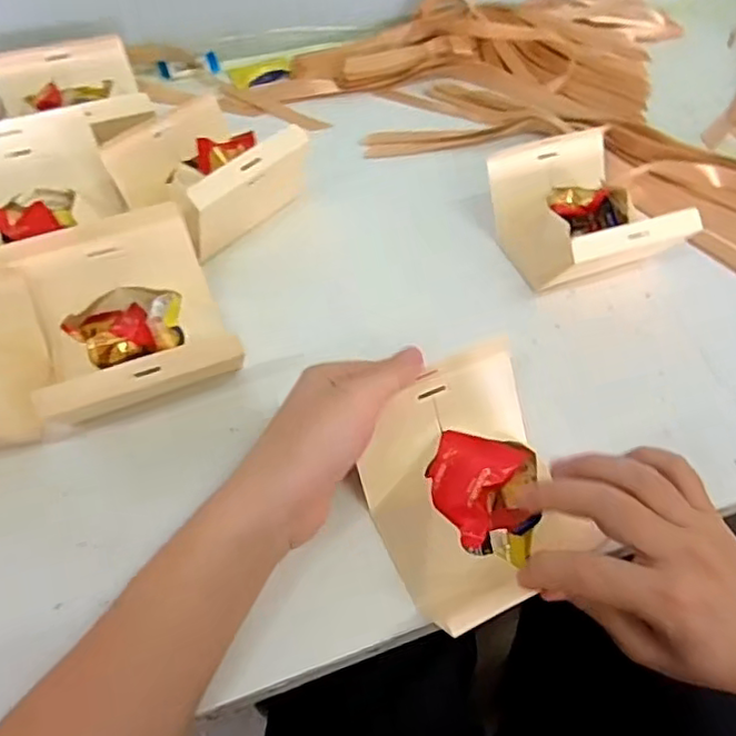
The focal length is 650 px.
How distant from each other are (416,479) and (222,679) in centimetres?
16.5

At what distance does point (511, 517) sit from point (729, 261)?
0.375 metres

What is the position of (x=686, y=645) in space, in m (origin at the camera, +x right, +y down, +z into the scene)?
(0.162, 0.141, 0.310)

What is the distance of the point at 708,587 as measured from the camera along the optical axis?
0.312m

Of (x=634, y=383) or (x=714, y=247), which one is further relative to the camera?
(x=714, y=247)

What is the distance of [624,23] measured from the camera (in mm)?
826

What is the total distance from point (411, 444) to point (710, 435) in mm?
242

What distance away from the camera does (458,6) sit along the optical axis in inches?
30.15

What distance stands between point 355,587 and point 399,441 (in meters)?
0.097

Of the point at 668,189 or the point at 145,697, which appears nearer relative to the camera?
the point at 145,697

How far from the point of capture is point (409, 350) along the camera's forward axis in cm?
41.1

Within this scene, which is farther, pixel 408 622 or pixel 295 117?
pixel 295 117

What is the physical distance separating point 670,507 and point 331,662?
0.723ft

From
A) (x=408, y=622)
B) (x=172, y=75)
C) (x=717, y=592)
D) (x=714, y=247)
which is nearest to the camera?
(x=717, y=592)

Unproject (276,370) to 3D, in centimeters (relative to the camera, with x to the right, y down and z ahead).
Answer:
(-6.9, 0.3, 52.0)

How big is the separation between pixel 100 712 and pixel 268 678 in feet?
0.327

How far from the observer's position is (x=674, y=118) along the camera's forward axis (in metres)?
0.721

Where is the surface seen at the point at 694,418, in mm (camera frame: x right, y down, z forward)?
(261, 41, 489)

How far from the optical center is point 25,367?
0.512 metres

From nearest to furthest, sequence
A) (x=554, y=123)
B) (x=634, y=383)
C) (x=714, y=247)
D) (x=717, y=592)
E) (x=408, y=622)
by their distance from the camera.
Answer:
(x=717, y=592), (x=408, y=622), (x=634, y=383), (x=714, y=247), (x=554, y=123)

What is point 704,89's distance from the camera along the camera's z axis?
2.467 ft

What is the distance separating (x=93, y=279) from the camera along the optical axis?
1.705 ft

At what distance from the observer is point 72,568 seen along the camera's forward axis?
42.7cm
